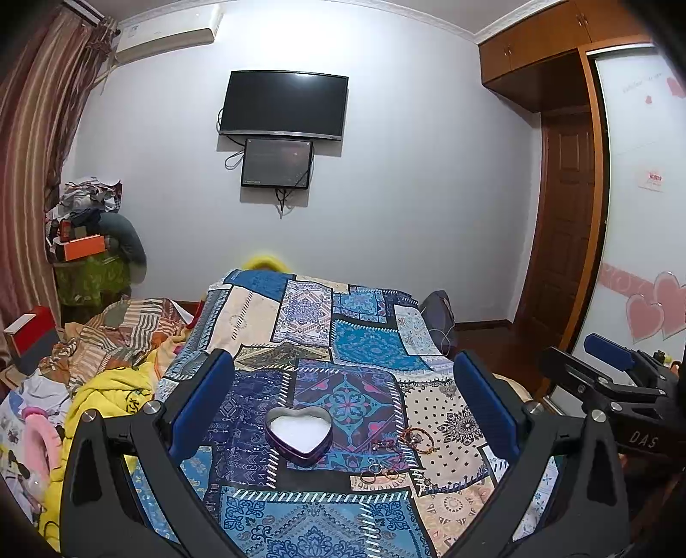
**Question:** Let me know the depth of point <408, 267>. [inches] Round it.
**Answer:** 70 inches

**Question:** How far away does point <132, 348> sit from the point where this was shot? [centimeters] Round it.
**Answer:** 69 centimeters

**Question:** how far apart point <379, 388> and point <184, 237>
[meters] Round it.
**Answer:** 1.53 meters

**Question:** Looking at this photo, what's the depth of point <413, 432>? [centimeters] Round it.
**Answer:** 39 centimeters

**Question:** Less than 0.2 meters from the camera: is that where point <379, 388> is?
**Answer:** nope

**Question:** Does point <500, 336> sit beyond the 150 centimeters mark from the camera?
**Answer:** yep

